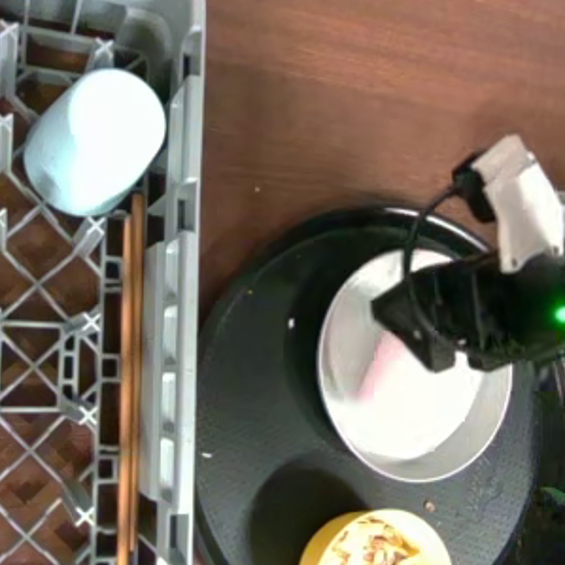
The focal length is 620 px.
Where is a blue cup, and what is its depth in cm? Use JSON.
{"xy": [95, 138], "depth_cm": 33.7}
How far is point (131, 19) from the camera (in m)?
0.412
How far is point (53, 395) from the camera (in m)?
0.409
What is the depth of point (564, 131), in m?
0.607
